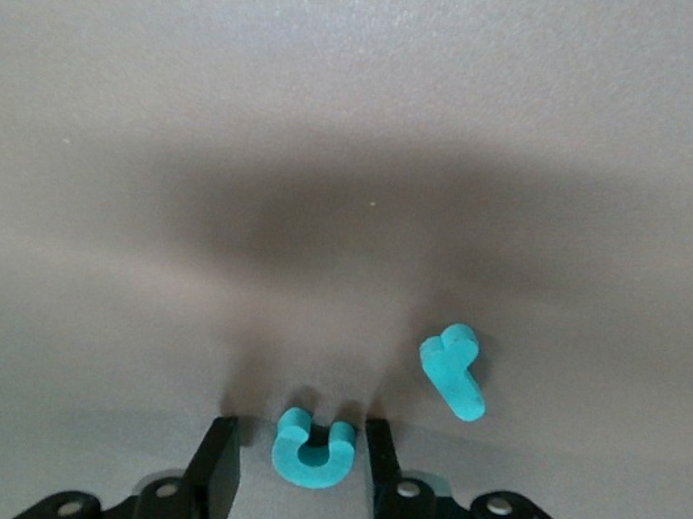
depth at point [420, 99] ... 12.3 centimeters
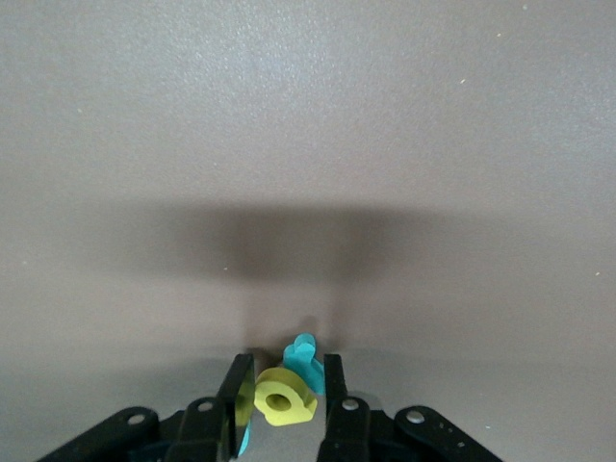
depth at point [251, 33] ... 13.5 centimeters
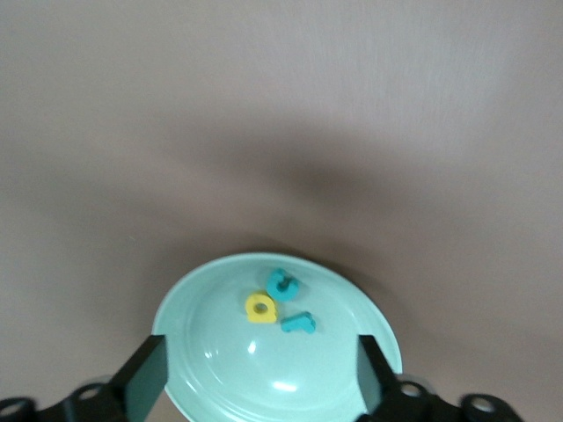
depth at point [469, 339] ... 26.3 centimeters
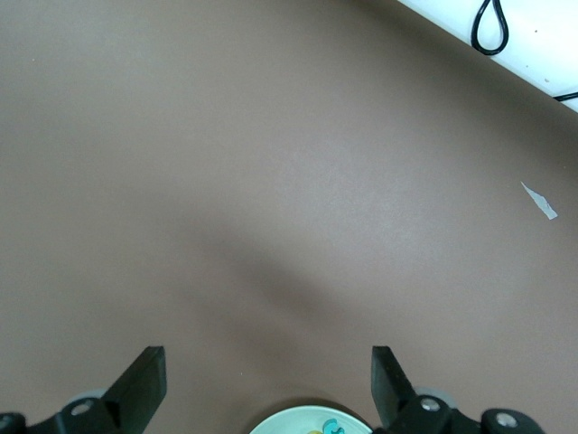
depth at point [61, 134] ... 46.2 centimeters
